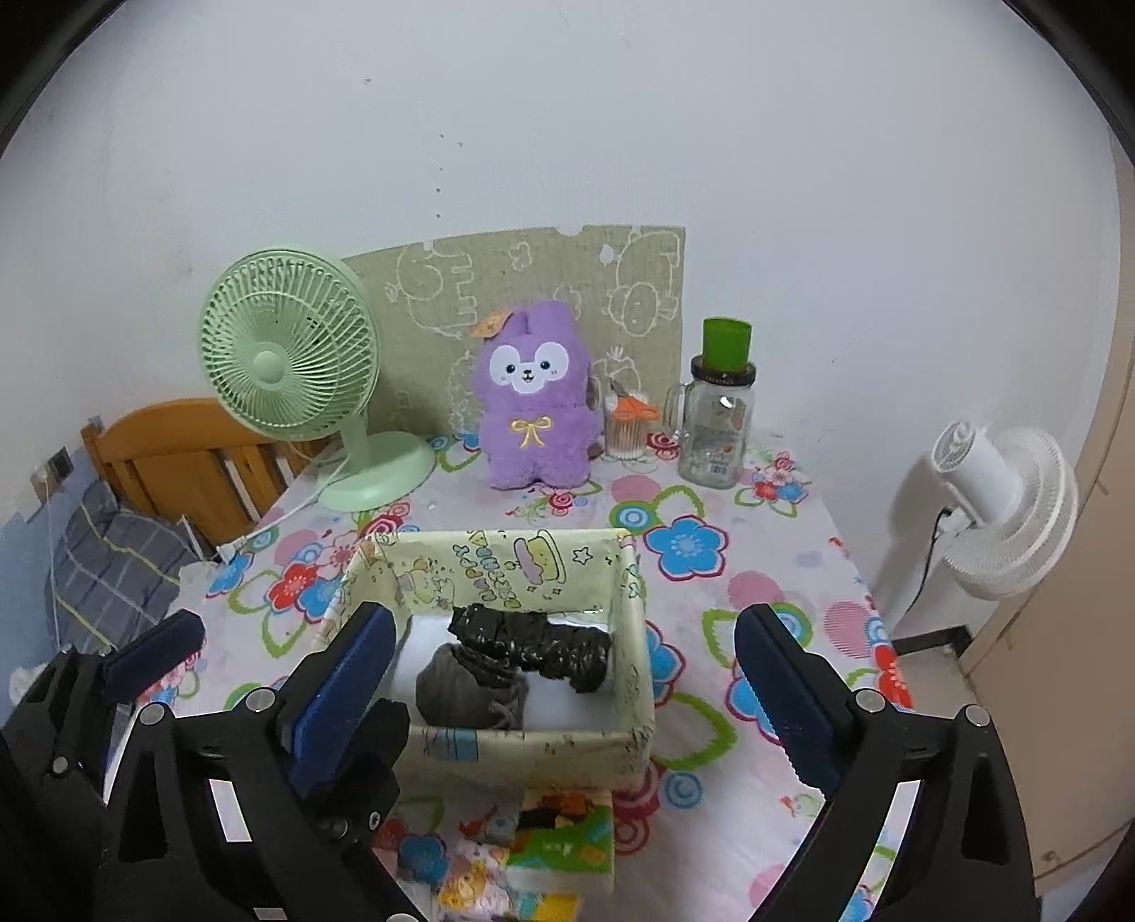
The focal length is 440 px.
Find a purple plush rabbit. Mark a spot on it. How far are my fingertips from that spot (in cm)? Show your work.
Where the fingertips would meet: at (568, 606), depth: about 12.9 cm
Purple plush rabbit: at (532, 412), depth: about 47.7 cm
Forward = object depth - fingertip depth = 47.7 - 12.9 = 34.8 cm
Right of the fingertips: about -3.7 cm
Down from the fingertips: about -11.7 cm
Total distance = sqrt(forward^2 + right^2 + down^2) = sqrt(34.8^2 + (-3.7)^2 + (-11.7)^2) = 36.9 cm
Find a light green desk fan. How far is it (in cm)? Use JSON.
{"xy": [298, 369], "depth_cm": 35.1}
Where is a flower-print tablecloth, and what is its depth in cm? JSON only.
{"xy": [745, 567], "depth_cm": 38.6}
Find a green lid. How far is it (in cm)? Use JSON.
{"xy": [726, 345], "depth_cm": 40.6}
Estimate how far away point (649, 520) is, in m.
0.452
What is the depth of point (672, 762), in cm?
24.5
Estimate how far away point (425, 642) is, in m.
0.329
